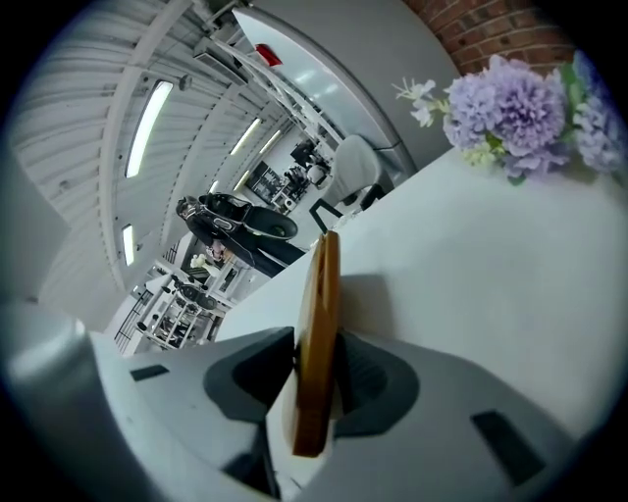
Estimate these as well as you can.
Compare the depth of the spot at pixel 387,214 and the spot at pixel 413,141. Which is farther?
Answer: The spot at pixel 413,141
Given the spot at pixel 183,183 and the spot at pixel 360,228, return the one closer to the camera.
Answer: The spot at pixel 360,228
What's the range from the camera to the spot at pixel 330,198, in mm?
Answer: 899 millimeters
Let me know the depth of the spot at pixel 341,160. [mm]
Answer: 724 millimeters
Let me know the depth of the spot at pixel 385,221. [mm]
Answer: 169 millimeters
How far from the spot at pixel 360,228 is the spot at pixel 385,221, in mm?
Answer: 37 millimeters
